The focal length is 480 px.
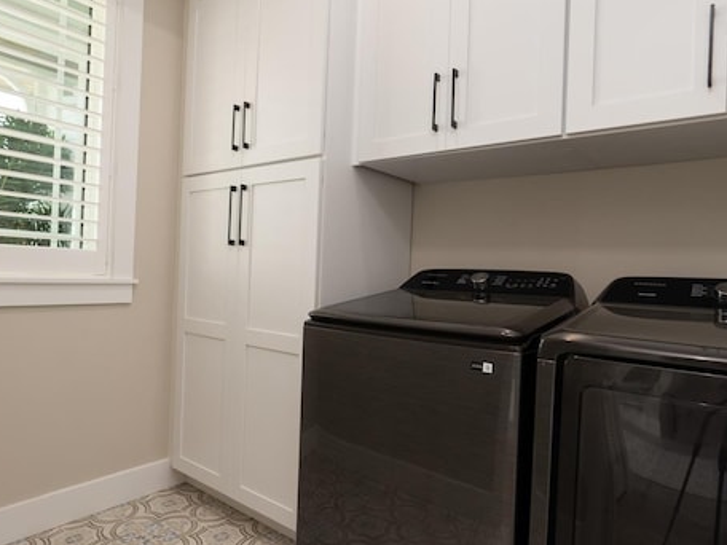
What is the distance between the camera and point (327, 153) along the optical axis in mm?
1598

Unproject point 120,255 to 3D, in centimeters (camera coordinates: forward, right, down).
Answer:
(203, -103, -7)

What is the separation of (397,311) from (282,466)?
0.77 m

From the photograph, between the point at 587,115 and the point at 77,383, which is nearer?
the point at 587,115

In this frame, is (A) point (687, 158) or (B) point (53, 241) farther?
(B) point (53, 241)

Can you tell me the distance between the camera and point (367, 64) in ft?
5.51

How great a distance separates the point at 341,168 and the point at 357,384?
75 cm

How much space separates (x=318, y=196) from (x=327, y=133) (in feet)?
0.70

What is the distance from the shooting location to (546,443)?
1014mm

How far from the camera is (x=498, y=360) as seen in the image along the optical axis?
106 centimetres

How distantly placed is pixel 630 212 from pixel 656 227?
8 centimetres

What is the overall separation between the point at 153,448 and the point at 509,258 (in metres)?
1.75

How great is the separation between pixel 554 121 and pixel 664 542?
0.97 m

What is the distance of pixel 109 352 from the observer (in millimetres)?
2016

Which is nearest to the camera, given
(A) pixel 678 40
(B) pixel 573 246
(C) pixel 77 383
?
(A) pixel 678 40

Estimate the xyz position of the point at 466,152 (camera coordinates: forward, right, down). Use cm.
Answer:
(145, 31, -36)

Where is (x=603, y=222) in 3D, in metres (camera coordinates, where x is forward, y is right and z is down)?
(1.57, 0.78, -0.16)

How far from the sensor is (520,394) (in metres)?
1.04

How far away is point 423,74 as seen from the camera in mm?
1529

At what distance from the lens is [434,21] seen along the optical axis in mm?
1502

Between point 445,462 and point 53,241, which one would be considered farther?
point 53,241

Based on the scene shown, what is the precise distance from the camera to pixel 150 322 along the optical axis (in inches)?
84.8

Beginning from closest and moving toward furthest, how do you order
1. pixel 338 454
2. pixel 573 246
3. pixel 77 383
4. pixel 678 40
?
pixel 678 40 → pixel 338 454 → pixel 573 246 → pixel 77 383
